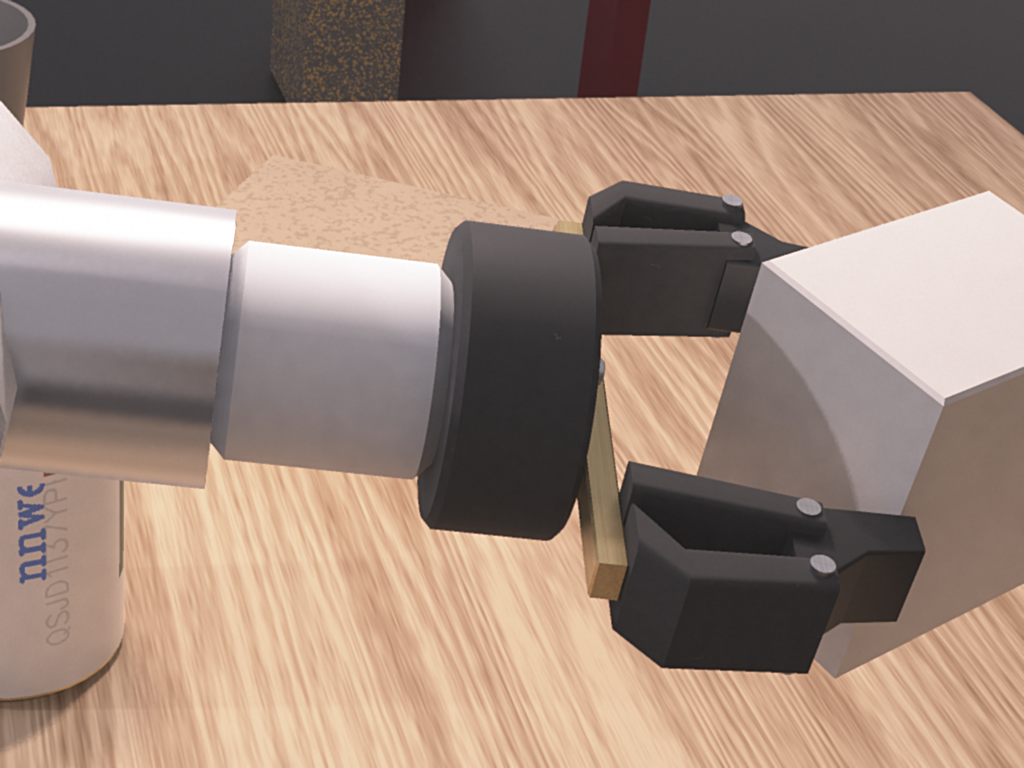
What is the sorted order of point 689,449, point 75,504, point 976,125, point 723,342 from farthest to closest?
point 976,125
point 723,342
point 689,449
point 75,504

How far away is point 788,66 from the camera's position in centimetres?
309.0

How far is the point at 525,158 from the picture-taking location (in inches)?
40.87

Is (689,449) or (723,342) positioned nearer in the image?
(689,449)

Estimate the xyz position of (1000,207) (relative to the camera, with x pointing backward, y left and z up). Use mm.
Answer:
(-402, -101, 36)

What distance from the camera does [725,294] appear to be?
42.2cm

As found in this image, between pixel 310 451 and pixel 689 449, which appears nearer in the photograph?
pixel 310 451

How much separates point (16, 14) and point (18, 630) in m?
0.374

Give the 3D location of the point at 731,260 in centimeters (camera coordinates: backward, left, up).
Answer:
(-41.8, -4.7, 2.6)

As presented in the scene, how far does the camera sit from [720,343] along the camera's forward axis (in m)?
0.882

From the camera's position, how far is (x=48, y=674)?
0.619m

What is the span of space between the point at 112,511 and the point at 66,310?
276mm

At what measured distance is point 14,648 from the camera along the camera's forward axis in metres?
0.609

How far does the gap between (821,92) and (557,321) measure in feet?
8.942

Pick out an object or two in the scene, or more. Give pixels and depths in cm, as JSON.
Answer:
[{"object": "block", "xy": [893, 401], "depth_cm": 35.3}]

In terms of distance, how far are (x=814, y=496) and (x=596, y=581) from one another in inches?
2.20

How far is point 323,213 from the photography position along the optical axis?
2.833 ft

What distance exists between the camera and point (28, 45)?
85.5 centimetres
